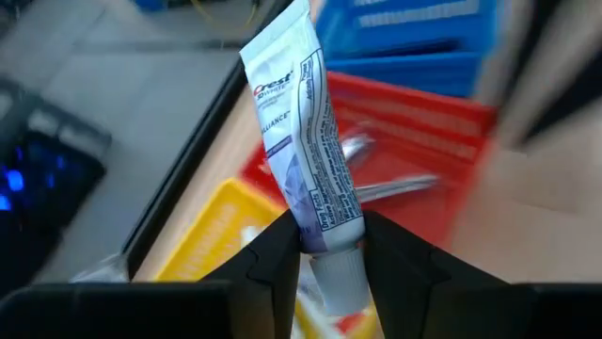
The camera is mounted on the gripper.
Q: Next, the distance between the spot at <258, 249> and the white Crest toothpaste tube at <303, 141>. I need it in cm.
A: 3.4 cm.
Q: From this vantage point, how far off is the white Crest toothpaste tube at <303, 141>? I need it in cm.
A: 9.0 cm.
Q: Would you say the spot at <109, 172> sits under 400 cm away from the camera? Answer yes or no.
A: Yes.
Q: From the camera, how far is the spot at <145, 110>? I need it in cm.
A: 229.9 cm.
Q: Any idea how far the spot at <134, 197> is from the spot at <303, 94>? I need it in cm.
A: 203.5 cm.
